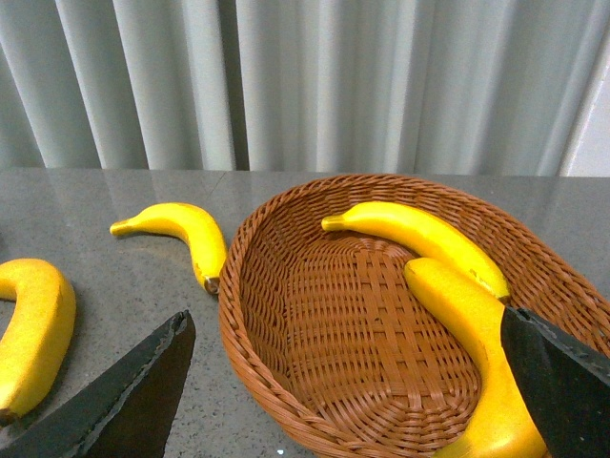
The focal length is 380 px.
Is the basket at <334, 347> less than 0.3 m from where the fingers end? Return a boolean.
true

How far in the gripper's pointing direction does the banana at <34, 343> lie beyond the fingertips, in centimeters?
10.9

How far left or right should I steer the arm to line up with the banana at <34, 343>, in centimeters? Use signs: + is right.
-19.4

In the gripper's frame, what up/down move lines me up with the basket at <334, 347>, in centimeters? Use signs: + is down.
14.4

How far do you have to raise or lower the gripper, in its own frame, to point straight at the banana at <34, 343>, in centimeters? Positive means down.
12.4

